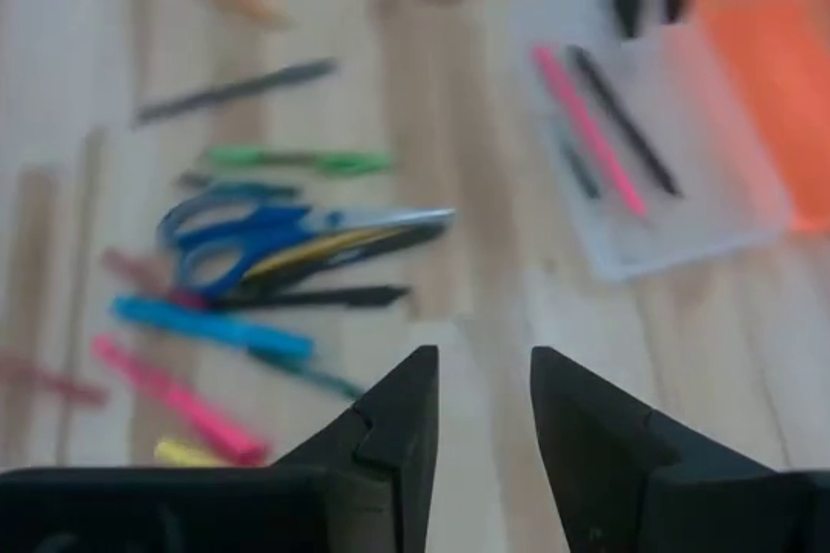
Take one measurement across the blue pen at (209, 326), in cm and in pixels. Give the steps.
True size: about 13.5 cm
Edge pixels: (114, 303), (313, 351)
Apparent size = sqrt((313 - 114)^2 + (351 - 303)^2) = 205 px
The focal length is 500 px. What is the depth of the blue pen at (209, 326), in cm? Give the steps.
Distance = focal length * true size / apparent size = 500 * 13.5 / 205 = 32.9 cm
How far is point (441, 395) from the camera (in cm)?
31.5
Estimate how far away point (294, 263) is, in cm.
33.4
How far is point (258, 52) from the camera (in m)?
0.39
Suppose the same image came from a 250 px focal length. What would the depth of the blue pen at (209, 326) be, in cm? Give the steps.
Distance = focal length * true size / apparent size = 250 * 13.5 / 205 = 16.5 cm
